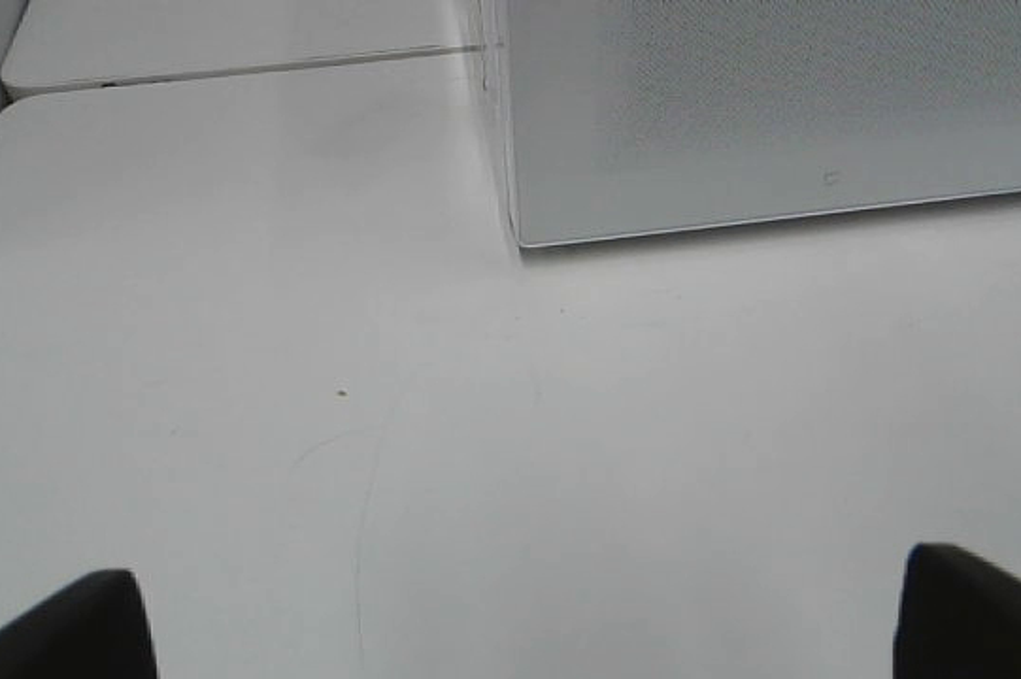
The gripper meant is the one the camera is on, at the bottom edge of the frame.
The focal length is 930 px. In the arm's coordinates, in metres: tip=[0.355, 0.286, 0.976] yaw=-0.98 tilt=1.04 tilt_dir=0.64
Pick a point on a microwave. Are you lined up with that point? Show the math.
Microwave: pixel (646, 117)
Where the gripper would land, going straight down: below the image
Offset right in the image ≈ 0.050 m
Offset up in the image ≈ 0.341 m
Image right, in the arm's axes = (cos(yaw), sin(yaw)) = (cos(-0.98), sin(-0.98)) = (0.557, -0.830)
Image up, in the arm's axes = (-sin(yaw), cos(yaw)) = (0.830, 0.557)
Move = offset right × image right + offset up × image up = 0.050 × (0.557, -0.830) + 0.341 × (0.830, 0.557) = (0.311, 0.148) m
Goal = tip + move = (0.355, 0.286) + (0.311, 0.148) = (0.666, 0.434) m
Length of the move = √(0.311² + 0.148²) = 0.344 m
Lined up (within 0.02 m)? 0.344 ≥ 0.02, so no
